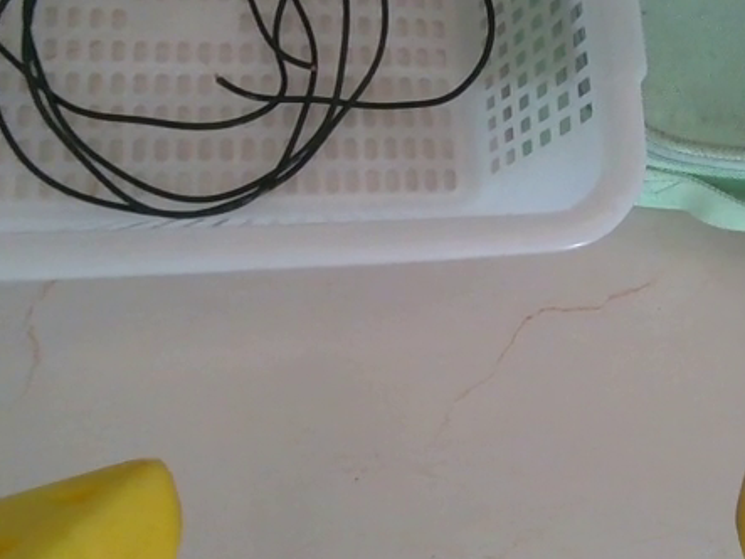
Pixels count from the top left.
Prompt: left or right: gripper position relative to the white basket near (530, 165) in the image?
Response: Left.

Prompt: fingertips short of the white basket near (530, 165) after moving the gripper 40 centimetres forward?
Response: No.

